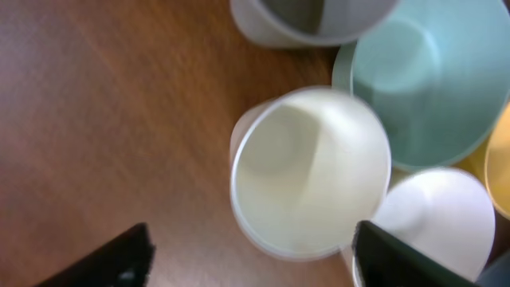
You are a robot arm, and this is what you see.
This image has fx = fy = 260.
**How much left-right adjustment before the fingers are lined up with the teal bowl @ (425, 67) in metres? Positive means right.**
0.136

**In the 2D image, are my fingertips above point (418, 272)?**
yes

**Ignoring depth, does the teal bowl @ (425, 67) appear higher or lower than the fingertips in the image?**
higher

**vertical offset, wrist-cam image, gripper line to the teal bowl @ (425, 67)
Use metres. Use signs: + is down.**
-0.037

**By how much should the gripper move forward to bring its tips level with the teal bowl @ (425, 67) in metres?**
0.140

